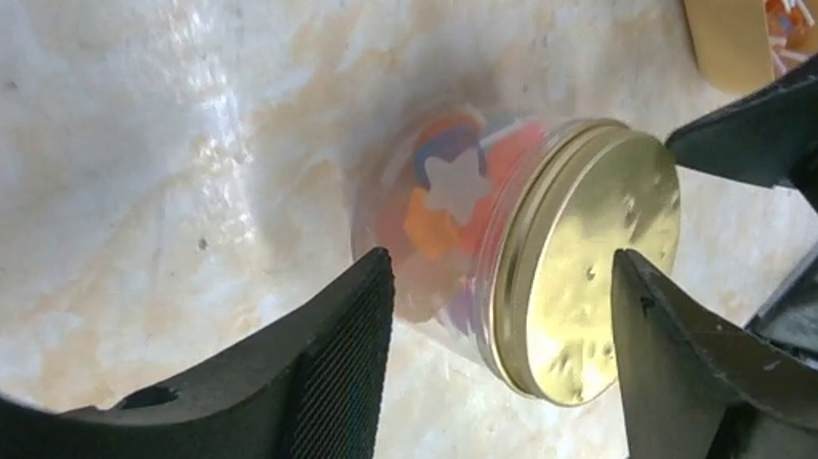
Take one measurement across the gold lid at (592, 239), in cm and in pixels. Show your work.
Real span ≈ 7.7 cm
Opposite edges: (520, 388), (643, 135)
Span in the image = √((643 - 520)² + (388 - 135)²) = 281 px
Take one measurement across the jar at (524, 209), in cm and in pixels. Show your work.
Real span ≈ 7.1 cm
Opposite edges: (455, 350), (567, 122)
Span in the image = √((567 - 455)² + (350 - 122)²) = 254 px
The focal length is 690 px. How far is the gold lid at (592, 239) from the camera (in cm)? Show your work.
Depth = focal length × real span / span in the image = 690 × 7.7 / 281 = 18.9 cm
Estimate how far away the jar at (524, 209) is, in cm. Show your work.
Depth = focal length × real span / span in the image = 690 × 7.1 / 254 = 19.3 cm
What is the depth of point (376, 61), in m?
0.205
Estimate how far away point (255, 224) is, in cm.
18.7
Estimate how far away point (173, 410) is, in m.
0.065
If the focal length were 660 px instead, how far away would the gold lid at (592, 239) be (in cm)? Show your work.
Depth = focal length × real span / span in the image = 660 × 7.7 / 281 = 18.1 cm
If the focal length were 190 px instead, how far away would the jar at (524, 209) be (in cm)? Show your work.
Depth = focal length × real span / span in the image = 190 × 7.1 / 254 = 5.3 cm
